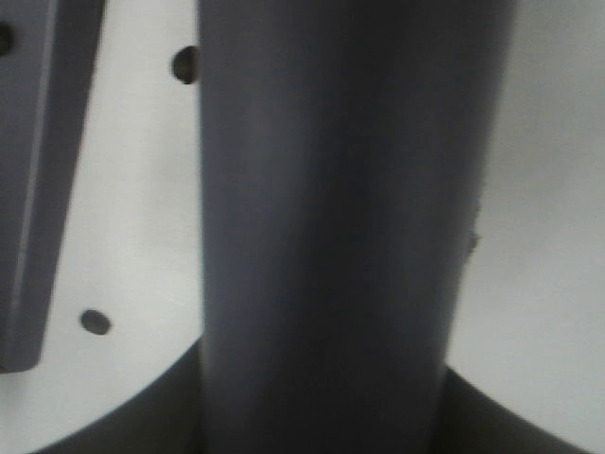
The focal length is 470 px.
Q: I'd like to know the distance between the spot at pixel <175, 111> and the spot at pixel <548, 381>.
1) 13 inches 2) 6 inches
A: 2) 6 inches
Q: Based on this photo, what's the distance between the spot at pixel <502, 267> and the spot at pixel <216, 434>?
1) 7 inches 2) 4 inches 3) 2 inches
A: 2) 4 inches
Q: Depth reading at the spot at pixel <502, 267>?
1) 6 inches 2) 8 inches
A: 1) 6 inches
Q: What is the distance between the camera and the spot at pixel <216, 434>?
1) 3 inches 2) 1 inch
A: 1) 3 inches
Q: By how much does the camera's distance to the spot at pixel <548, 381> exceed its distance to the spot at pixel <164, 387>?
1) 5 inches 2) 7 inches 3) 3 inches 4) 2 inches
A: 3) 3 inches
